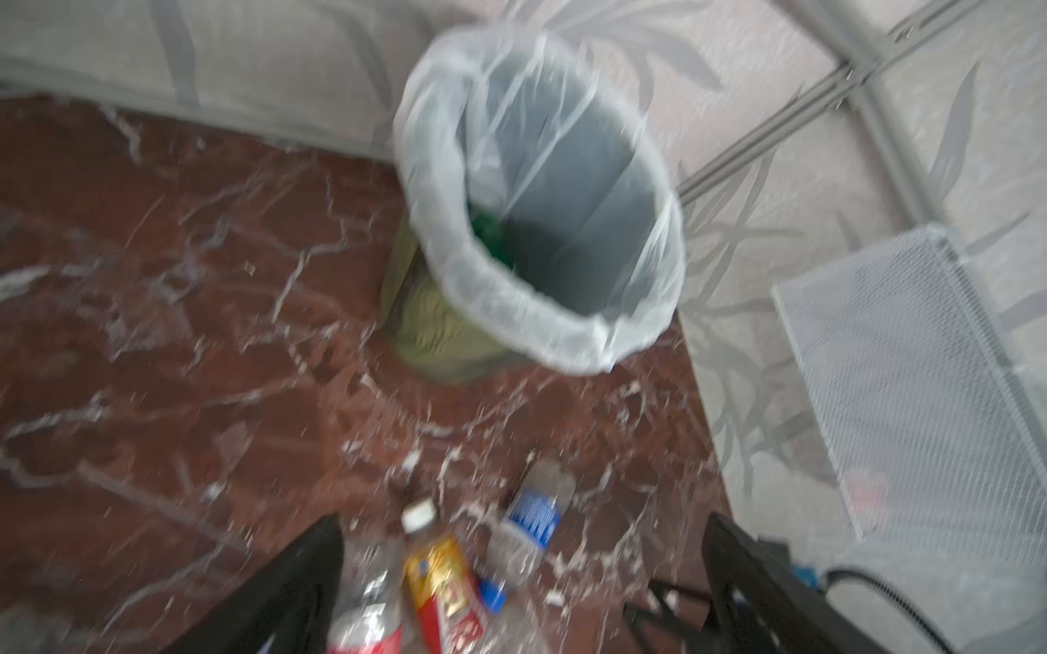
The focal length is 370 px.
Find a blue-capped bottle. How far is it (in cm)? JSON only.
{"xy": [525, 530], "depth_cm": 40.9}
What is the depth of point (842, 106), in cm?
56.8
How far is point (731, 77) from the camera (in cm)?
53.7
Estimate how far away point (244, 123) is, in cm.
42.6
